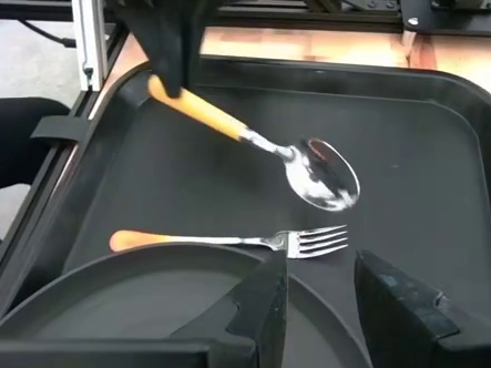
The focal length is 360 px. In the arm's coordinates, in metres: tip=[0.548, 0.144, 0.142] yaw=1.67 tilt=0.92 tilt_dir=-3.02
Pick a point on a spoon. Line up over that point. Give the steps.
Spoon: at (321, 176)
Going straight down, the gripper lands at: (313, 347)
Error right in the image ≈ 0.009 m
Error up in the image ≈ 0.121 m
Image right, in the arm's axes = (cos(yaw), sin(yaw)) = (cos(1.67), sin(1.67)) = (-0.099, 0.995)
Image up, in the arm's axes = (-sin(yaw), cos(yaw)) = (-0.995, -0.099)
Move = error right × image right + error up × image up = 0.009 × (-0.099, 0.995) + 0.121 × (-0.995, -0.099) = (-0.121, -0.003) m
Target = tip + move = (0.548, 0.144) + (-0.121, -0.003) = (0.427, 0.141) m
Length of the move = √((-0.121)² + (-0.003)²) = 0.121 m
Lined up before the move (within 0.02 m)? 0.121 ≥ 0.02, so no
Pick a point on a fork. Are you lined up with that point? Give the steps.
Fork: at (305, 244)
Going straight down, the gripper lands at: (313, 347)
Error right in the image ≈ -0.004 m
Error up in the image ≈ 0.073 m
Image right, in the arm's axes = (cos(yaw), sin(yaw)) = (cos(1.67), sin(1.67)) = (-0.099, 0.995)
Image up, in the arm's axes = (-sin(yaw), cos(yaw)) = (-0.995, -0.099)
Move = error right × image right + error up × image up = -0.004 × (-0.099, 0.995) + 0.073 × (-0.995, -0.099) = (-0.072, -0.011) m
Target = tip + move = (0.548, 0.144) + (-0.072, -0.011) = (0.476, 0.133) m
Length of the move = √((-0.072)² + (-0.011)²) = 0.073 m
Lined up (within 0.02 m)? 0.073 ≥ 0.02, so no
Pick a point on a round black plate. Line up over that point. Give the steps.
Round black plate: at (130, 297)
Going straight down, the gripper lands at: (313, 347)
Error right in the image ≈ -0.122 m
Error up in the image ≈ 0.029 m
Image right, in the arm's axes = (cos(yaw), sin(yaw)) = (cos(1.67), sin(1.67)) = (-0.099, 0.995)
Image up, in the arm's axes = (-sin(yaw), cos(yaw)) = (-0.995, -0.099)
Move = error right × image right + error up × image up = -0.122 × (-0.099, 0.995) + 0.029 × (-0.995, -0.099) = (-0.017, -0.124) m
Target = tip + move = (0.548, 0.144) + (-0.017, -0.124) = (0.531, 0.020) m
Length of the move = √((-0.017)² + (-0.124)²) = 0.125 m
Lined up before the move (within 0.02 m)? 0.125 ≥ 0.02, so no
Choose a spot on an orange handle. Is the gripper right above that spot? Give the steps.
Orange handle: at (188, 103)
Going straight down, the gripper lands at: (313, 347)
Error right in the image ≈ -0.090 m
Error up in the image ≈ 0.160 m
Image right, in the arm's axes = (cos(yaw), sin(yaw)) = (cos(1.67), sin(1.67)) = (-0.099, 0.995)
Image up, in the arm's axes = (-sin(yaw), cos(yaw)) = (-0.995, -0.099)
Move = error right × image right + error up × image up = -0.090 × (-0.099, 0.995) + 0.160 × (-0.995, -0.099) = (-0.150, -0.105) m
Target = tip + move = (0.548, 0.144) + (-0.150, -0.105) = (0.398, 0.039) m
Length of the move = √((-0.150)² + (-0.105)²) = 0.183 m
Lined up (within 0.02 m)? 0.183 ≥ 0.02, so no
